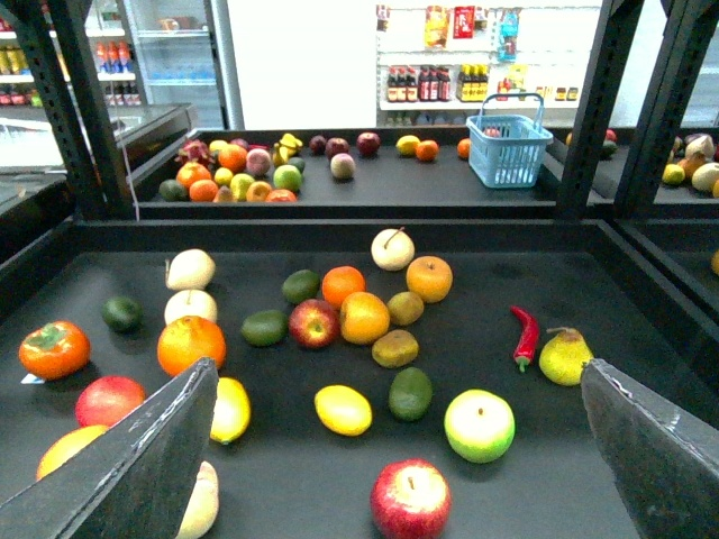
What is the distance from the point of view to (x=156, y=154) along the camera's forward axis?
1464 millimetres

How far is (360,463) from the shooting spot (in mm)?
545

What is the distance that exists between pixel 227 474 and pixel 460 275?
56.6 centimetres

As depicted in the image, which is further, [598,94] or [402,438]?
[598,94]

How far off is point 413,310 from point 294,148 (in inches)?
40.26

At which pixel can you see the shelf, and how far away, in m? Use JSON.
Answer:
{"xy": [483, 280], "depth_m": 0.887}

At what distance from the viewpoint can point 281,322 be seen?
729 mm

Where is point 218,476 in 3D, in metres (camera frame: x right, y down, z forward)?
(-0.169, 0.242, 0.534)

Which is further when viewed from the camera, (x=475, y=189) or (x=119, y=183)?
(x=475, y=189)

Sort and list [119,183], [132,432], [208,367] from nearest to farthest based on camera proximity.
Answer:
[132,432], [208,367], [119,183]

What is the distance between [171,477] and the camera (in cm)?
8.0

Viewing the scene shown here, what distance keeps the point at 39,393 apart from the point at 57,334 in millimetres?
88

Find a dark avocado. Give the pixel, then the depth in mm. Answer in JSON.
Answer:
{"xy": [411, 392], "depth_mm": 586}

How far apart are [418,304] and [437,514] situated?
389 mm

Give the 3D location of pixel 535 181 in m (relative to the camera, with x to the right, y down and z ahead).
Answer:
(0.523, -0.279, 1.327)

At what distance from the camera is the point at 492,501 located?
49.9cm

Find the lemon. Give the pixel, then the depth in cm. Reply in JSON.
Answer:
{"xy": [344, 411], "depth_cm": 56.3}

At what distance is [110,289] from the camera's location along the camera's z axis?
0.878 metres

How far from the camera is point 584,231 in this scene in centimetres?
96.3

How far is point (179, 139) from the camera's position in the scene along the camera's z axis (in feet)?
5.164
